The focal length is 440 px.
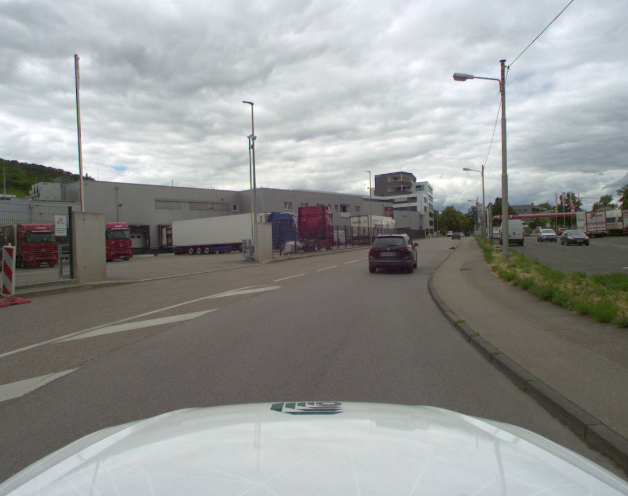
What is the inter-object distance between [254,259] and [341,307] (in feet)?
52.7

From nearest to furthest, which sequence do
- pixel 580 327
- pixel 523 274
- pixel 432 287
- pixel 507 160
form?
pixel 580 327 → pixel 432 287 → pixel 523 274 → pixel 507 160

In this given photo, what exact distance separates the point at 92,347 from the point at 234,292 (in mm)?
5985

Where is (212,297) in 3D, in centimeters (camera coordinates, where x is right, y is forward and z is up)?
(-261, 1097, -123)

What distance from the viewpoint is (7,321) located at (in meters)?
7.73

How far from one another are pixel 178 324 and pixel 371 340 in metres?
3.48

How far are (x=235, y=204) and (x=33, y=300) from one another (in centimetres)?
6524

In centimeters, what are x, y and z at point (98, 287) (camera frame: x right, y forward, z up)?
(-620, 1231, -112)

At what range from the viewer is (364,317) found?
8.16 m

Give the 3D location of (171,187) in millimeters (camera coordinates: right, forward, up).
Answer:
(-21590, 64610, 9042)

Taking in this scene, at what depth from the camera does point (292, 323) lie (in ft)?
25.0

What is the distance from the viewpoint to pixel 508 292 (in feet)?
32.8

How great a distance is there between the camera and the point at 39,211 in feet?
168

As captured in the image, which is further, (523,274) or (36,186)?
(36,186)

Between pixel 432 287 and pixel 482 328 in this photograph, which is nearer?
pixel 482 328

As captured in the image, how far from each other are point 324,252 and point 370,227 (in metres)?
18.5

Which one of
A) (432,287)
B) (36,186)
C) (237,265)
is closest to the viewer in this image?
(432,287)

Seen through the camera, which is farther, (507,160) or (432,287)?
(507,160)

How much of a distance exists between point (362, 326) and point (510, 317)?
7.88 ft

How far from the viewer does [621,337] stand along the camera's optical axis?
5707 millimetres

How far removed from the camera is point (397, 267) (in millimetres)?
17526

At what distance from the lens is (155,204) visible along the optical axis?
6257cm

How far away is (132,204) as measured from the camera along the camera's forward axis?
59954mm
